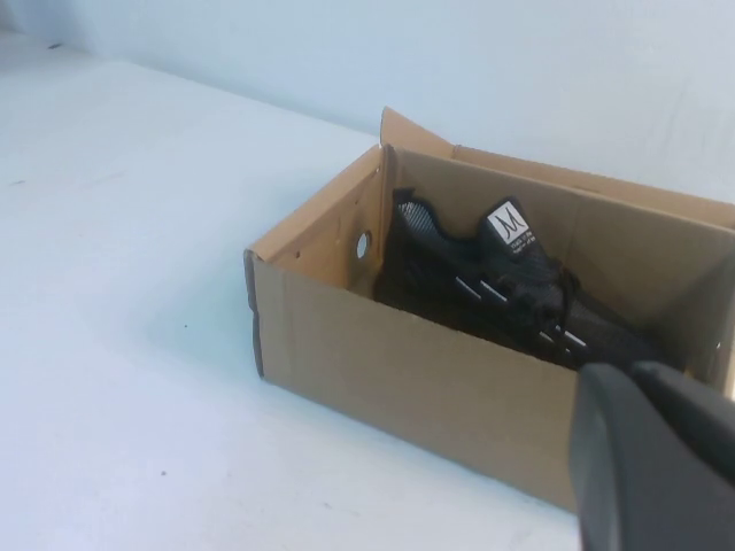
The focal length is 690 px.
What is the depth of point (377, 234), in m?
0.671
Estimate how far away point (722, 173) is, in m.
0.733
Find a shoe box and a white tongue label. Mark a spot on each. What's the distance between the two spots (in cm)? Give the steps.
Shoe box: pixel (651, 251), depth ≈ 55.0 cm
White tongue label: pixel (513, 230), depth ≈ 55.7 cm
Offset in the image plane ≈ 10.8 cm
Depth offset = 55.7 − 55.0 = 0.7 cm
Straight-line distance = √(offset in the image plane² + depth offset²) = √(10.8² + 0.7²) = 10.8 cm
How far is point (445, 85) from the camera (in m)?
0.859
